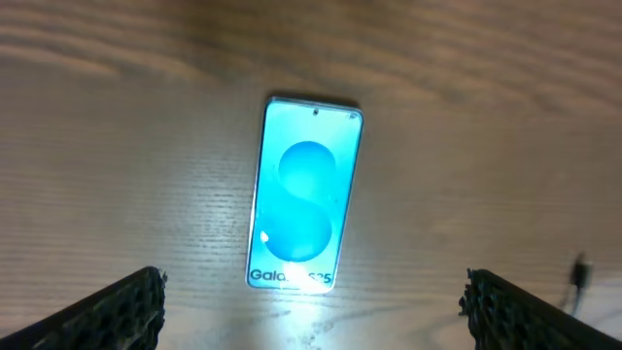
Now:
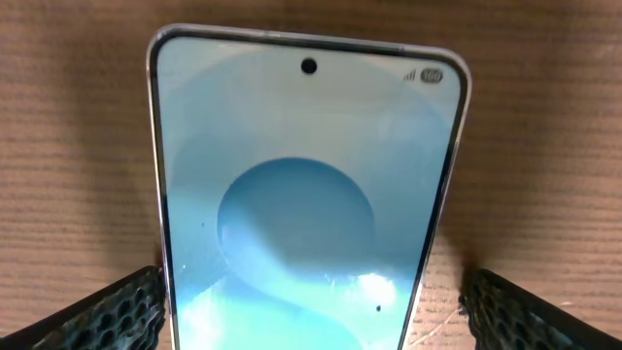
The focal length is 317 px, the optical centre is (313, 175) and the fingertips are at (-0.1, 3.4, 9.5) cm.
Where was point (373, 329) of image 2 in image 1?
[333, 209]
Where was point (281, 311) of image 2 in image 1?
[298, 202]
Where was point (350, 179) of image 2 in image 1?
[327, 148]
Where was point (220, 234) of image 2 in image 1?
[279, 169]
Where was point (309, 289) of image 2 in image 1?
[309, 192]
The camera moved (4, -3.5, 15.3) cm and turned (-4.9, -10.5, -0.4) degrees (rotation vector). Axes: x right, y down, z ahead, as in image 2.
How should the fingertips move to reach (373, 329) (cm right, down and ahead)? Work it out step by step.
In image 1: (333, 209)
Lens distortion: small
Corrected for the turn = (333, 209) rotated by (4.9, 10.5, 0.4) degrees = (392, 183)
Disparity in y = 183 - 329 = -146 px
Pixels from centre = 183 - 175 = 8 px
Depth = (focal length × move down - pixels from centre × move ahead) / disparity = (317 × (-3.5) - 8 × 15.3) / (-146) = (-1109.5 - 122.4) / (-146) = -1231.9 / (-146) = 8.4 cm
Right of the camera = (x - centre x) × depth / focal length = (373 - 313) × 8.4 / 317 = 1.6 cm
Down from the camera = (y - centre y) × depth / focal length = (329 - 175) × 8.4 / 317 = 4.1 cm
Offset = (right, down, depth) - fingertips = (1.6, 4.1, 8.4) - (-0.1, 3.4, 9.5) = (1.7, 0.7, -1.1) cm
Between the fingers? yes
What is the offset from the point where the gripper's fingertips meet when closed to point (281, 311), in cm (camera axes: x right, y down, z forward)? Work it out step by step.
In image 1: (298, 202)
Lens distortion: small
Corrected for the turn = (298, 202) rotated by (4.9, 10.5, 0.4) degrees = (356, 175)
Disparity in y = 175 - 311 = -136 px
Pixels from centre = 175 - 175 = 0 px
Depth = (focal length × move down - pixels from centre × move ahead) / disparity = (317 × (-3.5) - 0 × 15.3) / (-136) = (-1109.5 - 0) / (-136) = -1109.5 / (-136) = 8.2 cm
Right of the camera = (x - centre x) × depth / focal length = (281 - 313) × 8.2 / 317 = -0.8 cm
Down from the camera = (y - centre y) × depth / focal length = (311 - 175) × 8.2 / 317 = 3.5 cm
Offset = (right, down, depth) - fingertips = (-0.8, 3.5, 8.2) - (-0.1, 3.4, 9.5) = (-0.7, 0.1, -1.3) cm
Between the fingers? yes
